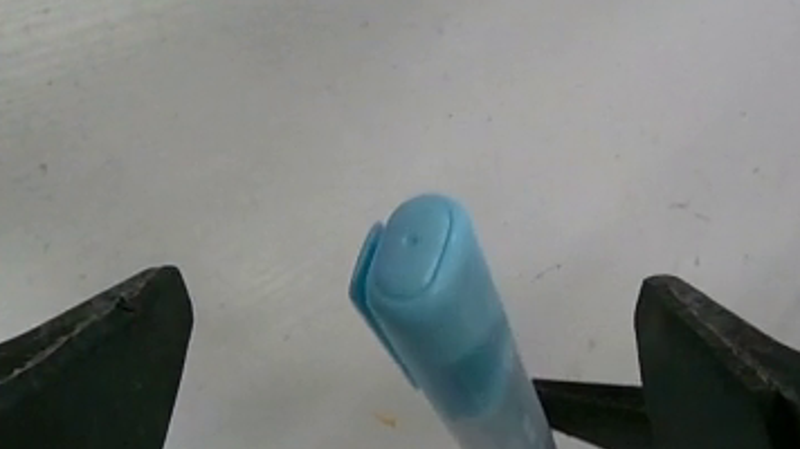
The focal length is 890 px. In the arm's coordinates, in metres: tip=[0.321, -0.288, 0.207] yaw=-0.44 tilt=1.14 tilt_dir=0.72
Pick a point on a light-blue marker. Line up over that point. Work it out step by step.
Light-blue marker: pixel (423, 295)
Where the gripper would land: (407, 291)
Offset right in the image ≈ -0.009 m
Offset up in the image ≈ -0.001 m
Image right, in the arm's axes = (cos(yaw), sin(yaw)) = (cos(-0.44), sin(-0.44)) = (0.905, -0.426)
Image up, in the arm's axes = (-sin(yaw), cos(yaw)) = (0.426, 0.905)
Move = offset right * image right + offset up * image up = -0.009 * (0.905, -0.426) + (-0.001) * (0.426, 0.905) = (-0.009, 0.003) m
Target = tip + move = (0.321, -0.288) + (-0.009, 0.003) = (0.312, -0.285) m
Length of the move = sqrt((-0.009)^2 + 0.003^2) = 0.009 m
Lined up before moving (within 0.02 m)? 0.009 < 0.02, so yes
